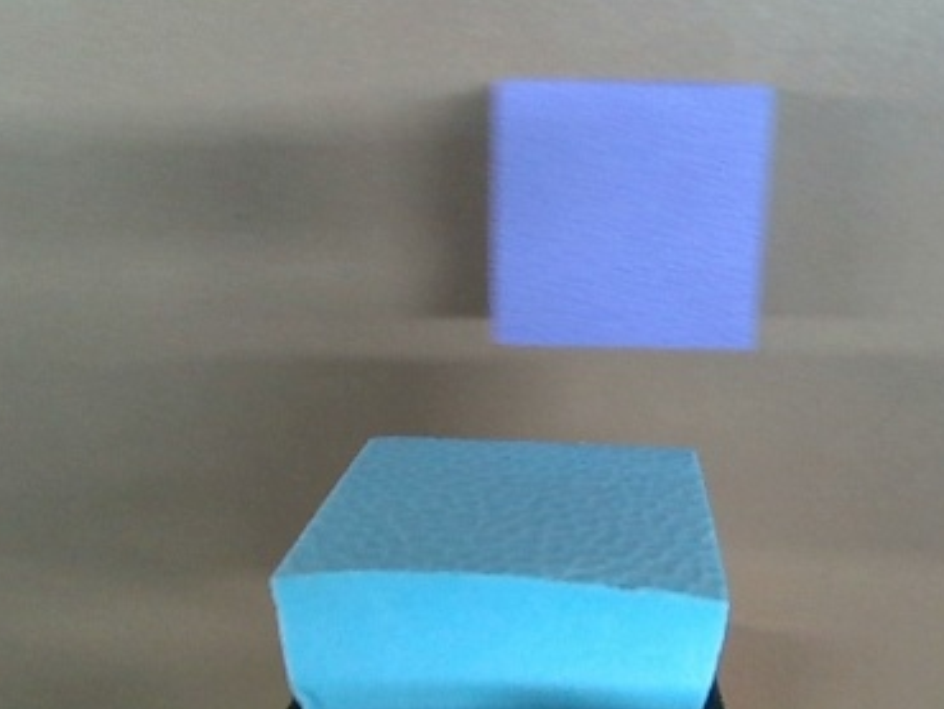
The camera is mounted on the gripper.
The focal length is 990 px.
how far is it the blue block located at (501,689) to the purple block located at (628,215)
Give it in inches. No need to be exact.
Roughly 5 inches in a straight line.
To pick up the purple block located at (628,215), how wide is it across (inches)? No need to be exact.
It measures about 2 inches.
